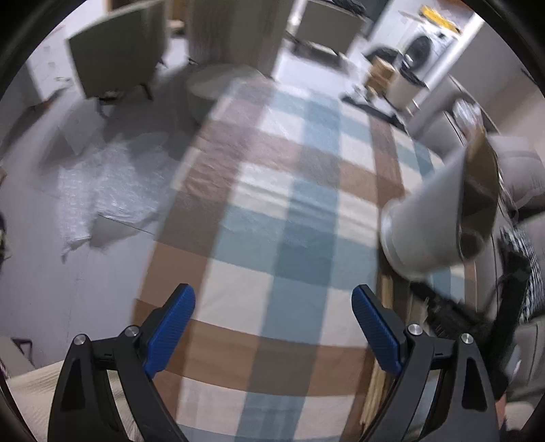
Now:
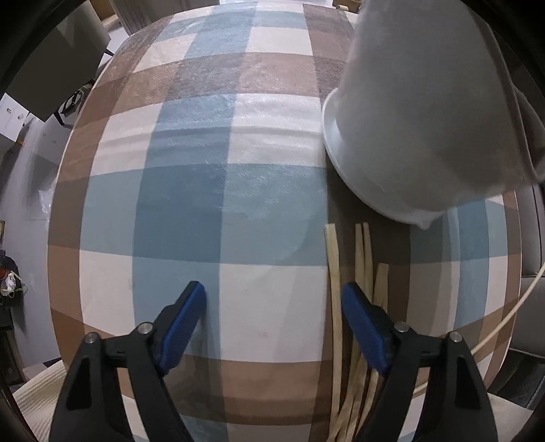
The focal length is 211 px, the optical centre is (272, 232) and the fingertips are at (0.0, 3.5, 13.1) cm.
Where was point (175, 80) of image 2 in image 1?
[300, 161]
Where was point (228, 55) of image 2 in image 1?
[330, 152]
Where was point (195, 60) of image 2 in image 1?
[310, 150]
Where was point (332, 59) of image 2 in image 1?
[385, 179]
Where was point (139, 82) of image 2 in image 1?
[269, 145]
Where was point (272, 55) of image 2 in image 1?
[354, 163]
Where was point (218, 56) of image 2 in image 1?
[325, 150]
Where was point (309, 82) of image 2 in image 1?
[373, 194]
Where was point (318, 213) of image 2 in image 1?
[373, 272]
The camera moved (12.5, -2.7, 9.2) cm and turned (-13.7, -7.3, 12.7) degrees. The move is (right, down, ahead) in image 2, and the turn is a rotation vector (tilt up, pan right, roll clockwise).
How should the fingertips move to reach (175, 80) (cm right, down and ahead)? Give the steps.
Match in image 1: (300, 161)
Lens distortion: too large to triangulate
Depth by eye ~ 13.6 cm
Right of the camera ~ -8.6 cm
Down from the camera ~ -13.6 cm
Offset = (right, down, depth) - fingertips = (-8.6, -13.6, 13.6) - (0.0, 3.5, 13.1) = (-8.6, -17.1, 0.5) cm
Would closing now pinch that exact spot? no
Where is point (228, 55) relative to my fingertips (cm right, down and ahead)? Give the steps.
Match in image 1: (330, 152)
Lens distortion: too large to triangulate
Depth by eye ~ 14.1 cm
Right of the camera ~ -4.1 cm
Down from the camera ~ -16.6 cm
Offset = (right, down, depth) - fingertips = (-4.1, -16.6, 14.1) - (0.0, 3.5, 13.1) = (-4.1, -20.1, 1.0) cm
Would closing now pinch that exact spot? no
